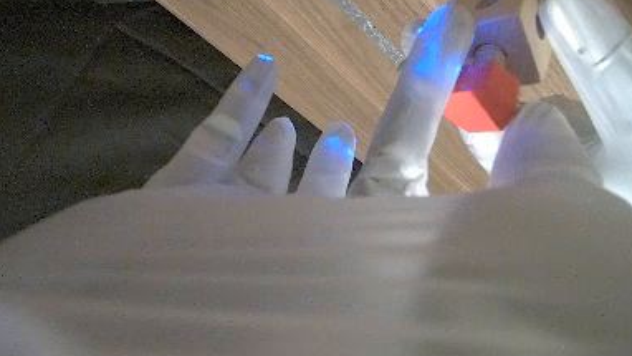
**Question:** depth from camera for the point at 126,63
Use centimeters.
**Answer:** approx. 50.1 cm

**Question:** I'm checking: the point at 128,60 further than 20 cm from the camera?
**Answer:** yes

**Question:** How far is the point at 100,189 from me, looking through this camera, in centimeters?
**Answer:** approx. 48.1 cm

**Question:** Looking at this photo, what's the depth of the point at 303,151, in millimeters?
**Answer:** approx. 666 mm

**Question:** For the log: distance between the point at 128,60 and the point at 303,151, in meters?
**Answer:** approx. 0.306 m

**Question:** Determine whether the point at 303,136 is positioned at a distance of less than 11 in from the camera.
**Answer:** no

